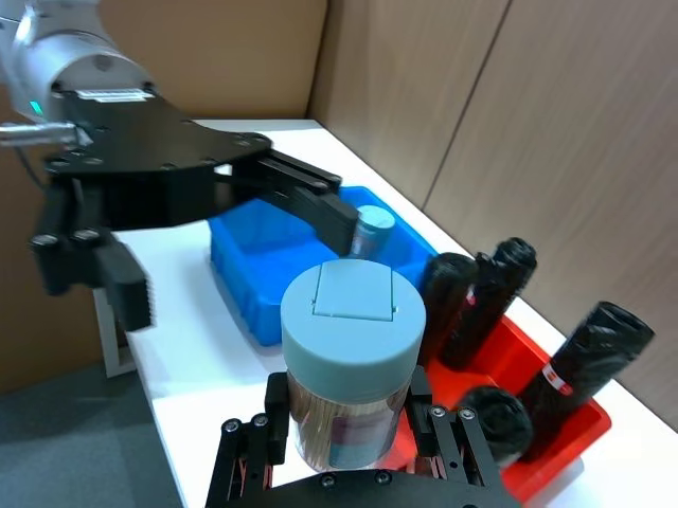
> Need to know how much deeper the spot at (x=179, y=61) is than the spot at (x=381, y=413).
Roughly 0.591 metres.
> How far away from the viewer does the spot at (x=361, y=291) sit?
Roughly 0.140 metres.
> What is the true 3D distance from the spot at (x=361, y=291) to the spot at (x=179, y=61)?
Roughly 0.744 metres.
